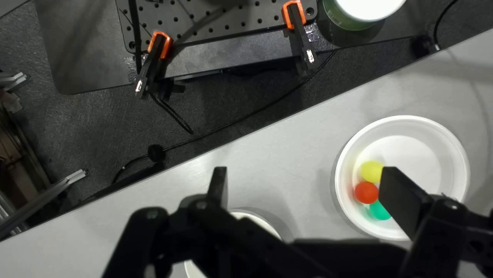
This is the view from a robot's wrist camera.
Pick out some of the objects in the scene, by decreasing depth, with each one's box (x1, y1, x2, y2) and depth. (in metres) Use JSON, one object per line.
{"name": "perforated metal plate", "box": [116, 0, 317, 53], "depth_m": 0.508}
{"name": "white bowl", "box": [334, 115, 470, 241], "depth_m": 0.501}
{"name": "orange black clamp", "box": [134, 31, 173, 98], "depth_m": 0.495}
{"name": "red ball", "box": [354, 181, 379, 204], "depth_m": 0.484}
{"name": "orange black clamp", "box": [282, 0, 320, 76], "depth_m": 0.476}

